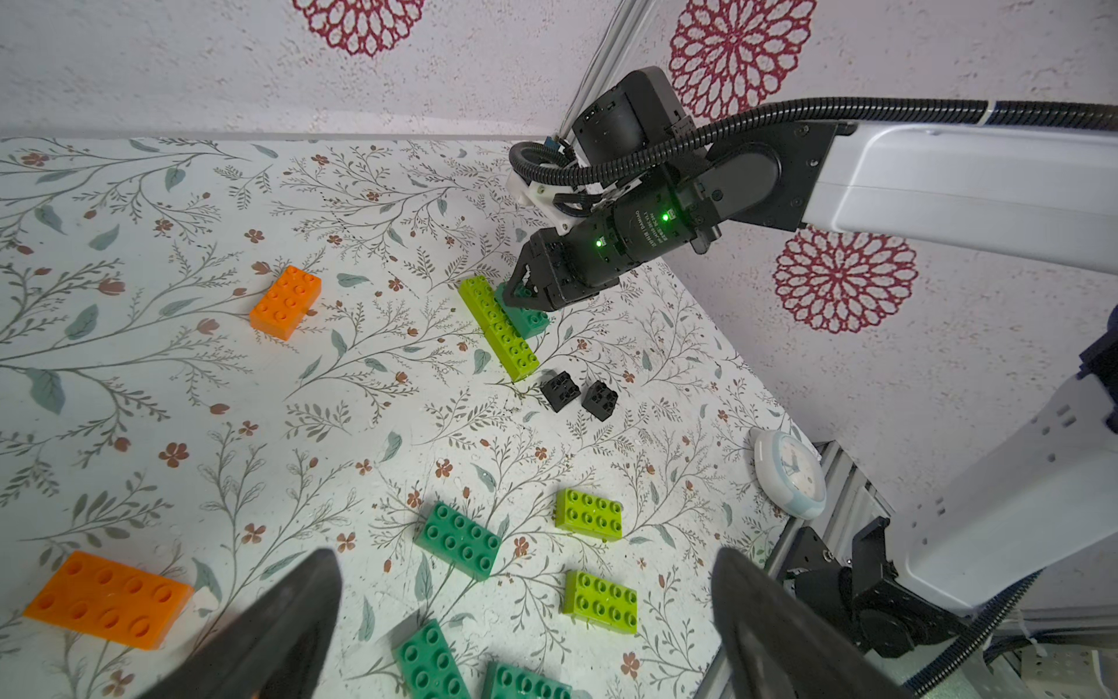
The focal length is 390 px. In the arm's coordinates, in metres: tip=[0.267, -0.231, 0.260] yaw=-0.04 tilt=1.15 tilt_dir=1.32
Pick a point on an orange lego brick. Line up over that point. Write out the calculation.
Orange lego brick: at (106, 600)
Going straight down, the gripper lands at: (387, 624)
Error right in the picture: about -0.159 m
Error up in the picture: about 0.007 m
Picture right, in the arm's axes = (cos(yaw), sin(yaw)) = (cos(-0.04), sin(-0.04)) = (0.999, -0.040)
Picture up, in the arm's axes = (-sin(yaw), cos(yaw)) = (0.040, 0.999)
Move = error right * picture right + error up * picture up = -0.159 * (0.999, -0.040) + 0.007 * (0.040, 0.999) = (-0.159, 0.013) m
New position = tip + move = (0.267, -0.231) + (-0.159, 0.013) = (0.108, -0.218) m
Length of the move = sqrt((-0.159)^2 + 0.013^2) = 0.160 m
Lined up already (within 0.02 m)? 0.160 >= 0.02, so no
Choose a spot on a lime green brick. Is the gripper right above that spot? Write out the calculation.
Lime green brick: at (600, 603)
Going straight down, the gripper lands at: (387, 624)
Error right in the picture: about 0.169 m
Error up in the picture: about 0.015 m
Picture right, in the arm's axes = (cos(yaw), sin(yaw)) = (cos(-0.04), sin(-0.04)) = (0.999, -0.040)
Picture up, in the arm's axes = (-sin(yaw), cos(yaw)) = (0.040, 0.999)
Move = error right * picture right + error up * picture up = 0.169 * (0.999, -0.040) + 0.015 * (0.040, 0.999) = (0.169, 0.008) m
New position = tip + move = (0.267, -0.231) + (0.169, 0.008) = (0.436, -0.223) m
Length of the move = sqrt(0.169^2 + 0.008^2) = 0.169 m
Lined up (within 0.02 m)? 0.169 >= 0.02, so no
